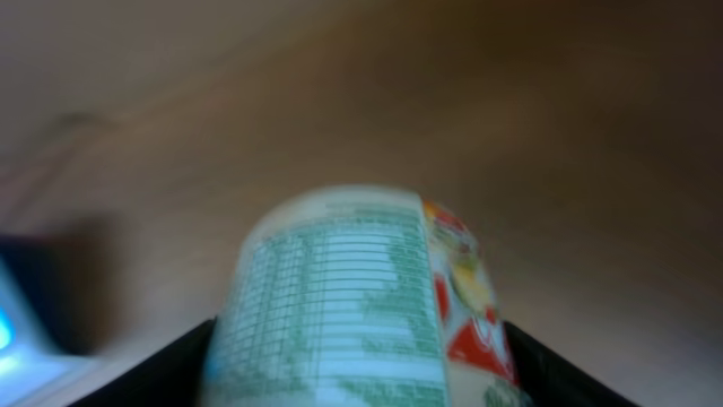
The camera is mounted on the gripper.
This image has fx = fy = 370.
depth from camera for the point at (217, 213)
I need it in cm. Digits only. 30.8
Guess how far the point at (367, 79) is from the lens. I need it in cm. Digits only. 33.8
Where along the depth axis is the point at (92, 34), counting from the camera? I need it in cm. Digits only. 25.0
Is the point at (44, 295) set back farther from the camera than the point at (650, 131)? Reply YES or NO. NO
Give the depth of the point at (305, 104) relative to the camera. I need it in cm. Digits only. 33.3
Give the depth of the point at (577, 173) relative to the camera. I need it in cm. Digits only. 31.2
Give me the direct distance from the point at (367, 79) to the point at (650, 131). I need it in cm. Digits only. 25.6
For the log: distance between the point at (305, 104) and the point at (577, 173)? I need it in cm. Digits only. 24.5
